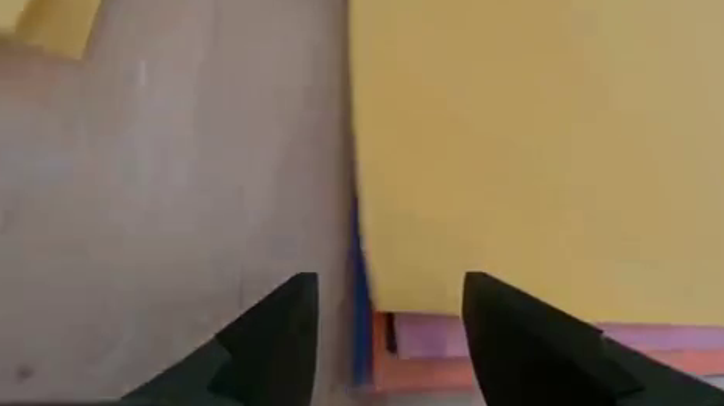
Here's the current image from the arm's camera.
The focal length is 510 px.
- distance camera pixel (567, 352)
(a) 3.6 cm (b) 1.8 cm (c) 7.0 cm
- (c) 7.0 cm
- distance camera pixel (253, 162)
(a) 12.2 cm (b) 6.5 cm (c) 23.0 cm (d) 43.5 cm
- (a) 12.2 cm
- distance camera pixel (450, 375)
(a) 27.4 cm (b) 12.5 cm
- (b) 12.5 cm
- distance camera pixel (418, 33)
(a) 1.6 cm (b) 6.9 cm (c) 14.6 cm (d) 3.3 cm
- (c) 14.6 cm
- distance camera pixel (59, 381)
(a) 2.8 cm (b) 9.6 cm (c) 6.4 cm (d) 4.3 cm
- (b) 9.6 cm
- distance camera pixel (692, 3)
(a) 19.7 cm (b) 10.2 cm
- (a) 19.7 cm
